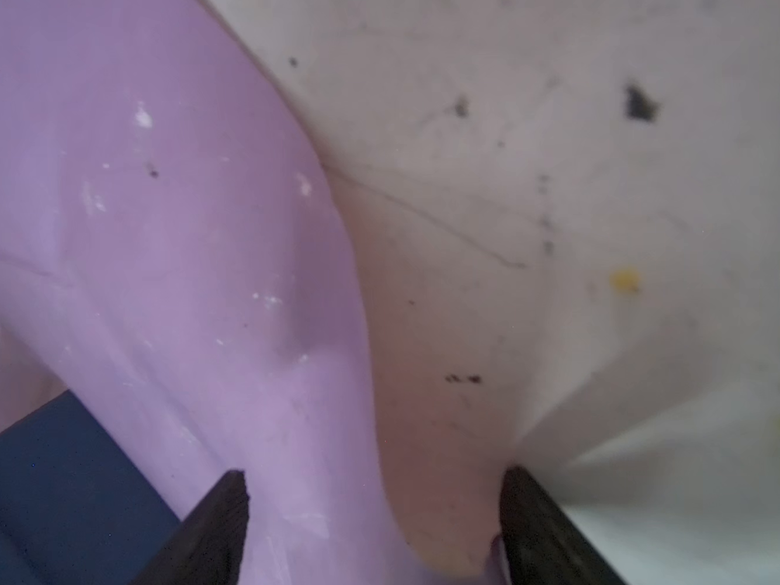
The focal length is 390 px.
how far left or right do the fingers have to go to be in line with the paper seen at column 163, row 235
[centimeters] Leave out the unit. Use signs: + is right.
-6.2
Gripper vs the paper seen at column 163, row 235 in the camera picture: move up or move down to point straight at it?
up
